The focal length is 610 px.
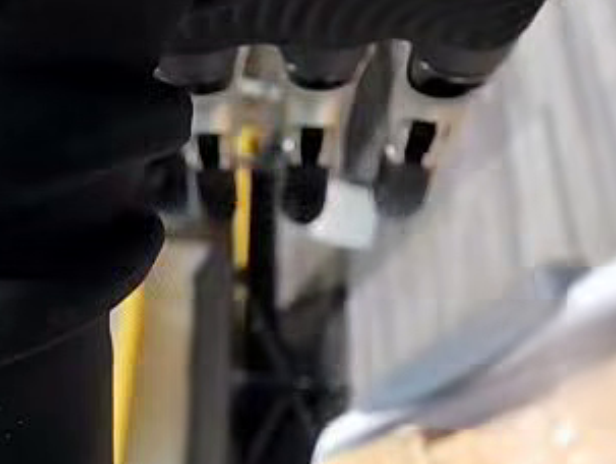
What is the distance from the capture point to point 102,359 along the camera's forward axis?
0.081 meters

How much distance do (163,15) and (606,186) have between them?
0.931 metres

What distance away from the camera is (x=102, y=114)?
0.060m

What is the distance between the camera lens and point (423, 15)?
94 millimetres

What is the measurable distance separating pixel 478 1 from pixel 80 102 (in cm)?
6.0

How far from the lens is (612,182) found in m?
0.889

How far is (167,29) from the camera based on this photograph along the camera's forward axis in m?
0.066

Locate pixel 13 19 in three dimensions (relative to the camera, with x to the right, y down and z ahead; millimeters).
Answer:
(-24, -18, 50)

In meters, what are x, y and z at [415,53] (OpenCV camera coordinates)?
(0.017, -0.029, 0.107)

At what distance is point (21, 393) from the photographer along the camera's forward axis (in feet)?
0.225

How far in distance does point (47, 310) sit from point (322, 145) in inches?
3.89

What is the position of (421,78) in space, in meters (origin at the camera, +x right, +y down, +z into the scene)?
(0.020, -0.027, 0.119)

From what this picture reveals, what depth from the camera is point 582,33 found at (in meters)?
0.992

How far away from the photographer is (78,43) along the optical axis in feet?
0.184

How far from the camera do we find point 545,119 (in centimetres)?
102.5
